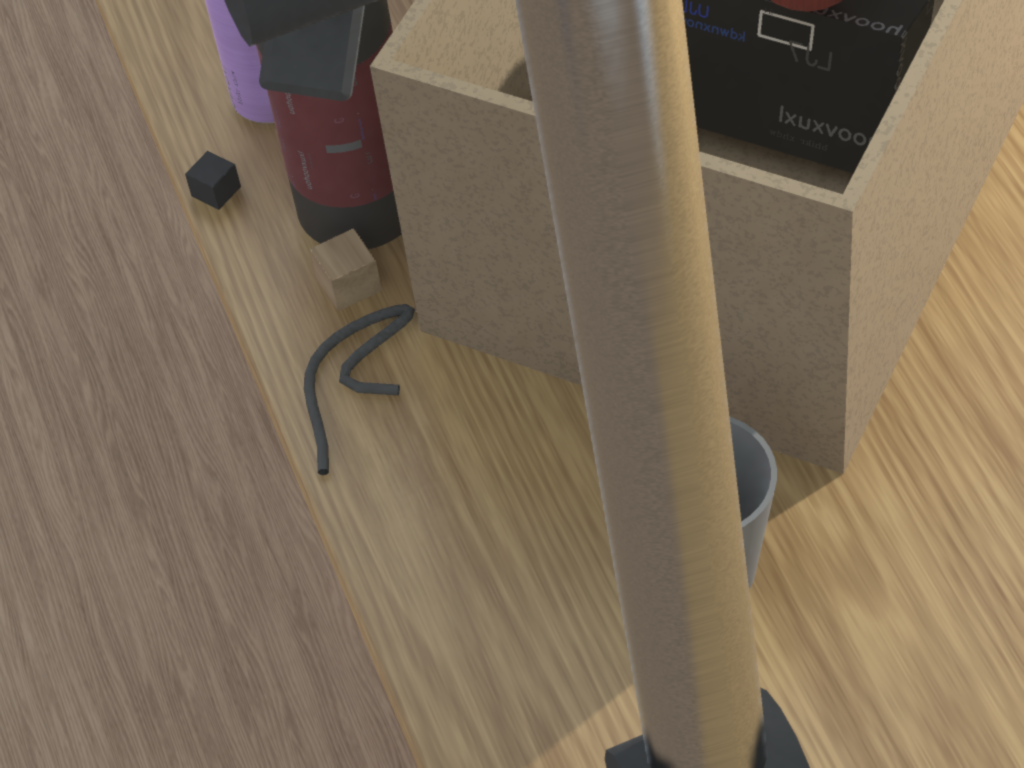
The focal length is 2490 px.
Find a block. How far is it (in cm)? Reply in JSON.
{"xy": [213, 180], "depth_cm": 148.8}
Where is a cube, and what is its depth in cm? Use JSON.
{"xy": [346, 269], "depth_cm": 142.9}
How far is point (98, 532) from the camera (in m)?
2.244
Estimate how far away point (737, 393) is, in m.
1.336
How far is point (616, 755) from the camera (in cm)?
101.4
